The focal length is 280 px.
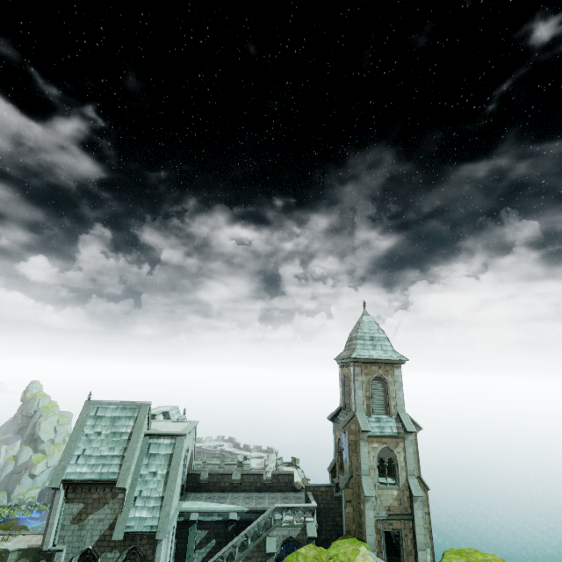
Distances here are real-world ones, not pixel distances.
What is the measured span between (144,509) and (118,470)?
11.9 ft

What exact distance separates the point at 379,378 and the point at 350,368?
2.86 meters

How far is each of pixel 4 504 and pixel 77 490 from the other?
6622 centimetres

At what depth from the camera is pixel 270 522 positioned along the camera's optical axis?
22594mm

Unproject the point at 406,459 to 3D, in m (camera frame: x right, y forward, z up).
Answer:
(11.01, 24.72, -15.72)

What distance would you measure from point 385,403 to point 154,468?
21198 mm

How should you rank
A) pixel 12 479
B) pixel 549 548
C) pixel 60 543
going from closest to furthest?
pixel 60 543 → pixel 12 479 → pixel 549 548

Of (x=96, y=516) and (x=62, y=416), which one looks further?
(x=62, y=416)

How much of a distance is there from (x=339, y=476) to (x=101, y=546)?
20066mm

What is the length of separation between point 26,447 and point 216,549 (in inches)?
2941

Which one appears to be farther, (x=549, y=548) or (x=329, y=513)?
(x=549, y=548)

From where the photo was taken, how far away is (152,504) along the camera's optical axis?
72.0ft

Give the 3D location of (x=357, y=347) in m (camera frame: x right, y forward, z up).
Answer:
(7.80, 28.52, -6.73)

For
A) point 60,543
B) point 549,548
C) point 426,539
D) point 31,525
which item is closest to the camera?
point 60,543

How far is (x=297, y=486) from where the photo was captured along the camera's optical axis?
28.8 meters

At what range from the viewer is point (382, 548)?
73.8 feet

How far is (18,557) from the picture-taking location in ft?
126

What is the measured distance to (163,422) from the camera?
29.7 meters

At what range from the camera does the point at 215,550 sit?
2375 cm

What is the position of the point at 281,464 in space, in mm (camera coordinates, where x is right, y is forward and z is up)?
(71, 45656, -29748)

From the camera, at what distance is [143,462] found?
77.9 ft

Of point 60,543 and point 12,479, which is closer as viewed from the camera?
point 60,543

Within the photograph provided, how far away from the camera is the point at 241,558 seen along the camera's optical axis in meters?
21.6
